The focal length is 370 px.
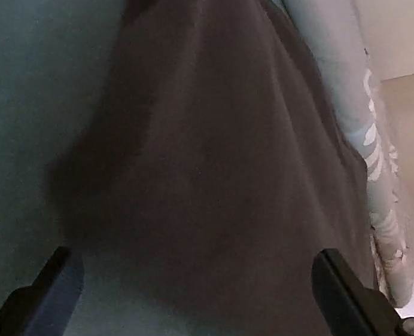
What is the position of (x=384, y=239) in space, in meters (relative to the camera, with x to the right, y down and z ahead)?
(0.424, 0.176, 0.794)

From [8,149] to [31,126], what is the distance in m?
0.014

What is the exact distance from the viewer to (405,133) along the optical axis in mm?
2638

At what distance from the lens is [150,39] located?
0.170 m

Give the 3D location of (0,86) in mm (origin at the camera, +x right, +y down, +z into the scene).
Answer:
(-70, -27, 108)

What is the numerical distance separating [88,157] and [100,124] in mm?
16

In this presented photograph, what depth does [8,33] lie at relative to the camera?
0.366ft

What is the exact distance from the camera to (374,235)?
78.0 centimetres

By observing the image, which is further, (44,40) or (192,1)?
(192,1)

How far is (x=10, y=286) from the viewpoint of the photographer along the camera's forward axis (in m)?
0.102

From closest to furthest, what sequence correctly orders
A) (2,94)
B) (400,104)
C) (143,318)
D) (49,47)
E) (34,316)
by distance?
1. (34,316)
2. (2,94)
3. (49,47)
4. (143,318)
5. (400,104)

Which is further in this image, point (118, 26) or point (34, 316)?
point (118, 26)

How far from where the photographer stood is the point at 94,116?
0.146 metres

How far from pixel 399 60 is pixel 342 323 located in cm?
206.0

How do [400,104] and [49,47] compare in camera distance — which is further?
[400,104]

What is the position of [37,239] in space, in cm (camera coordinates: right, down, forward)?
(-5.8, 2.5, 11.5)

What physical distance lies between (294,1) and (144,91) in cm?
34.5

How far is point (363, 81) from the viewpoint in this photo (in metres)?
0.575

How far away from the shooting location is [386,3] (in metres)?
1.543

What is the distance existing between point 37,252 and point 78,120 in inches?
2.14

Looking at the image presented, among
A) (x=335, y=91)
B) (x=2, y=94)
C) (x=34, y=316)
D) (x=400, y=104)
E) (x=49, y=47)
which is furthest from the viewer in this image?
(x=400, y=104)

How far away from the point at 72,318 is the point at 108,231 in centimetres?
3.9

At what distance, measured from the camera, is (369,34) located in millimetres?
1696
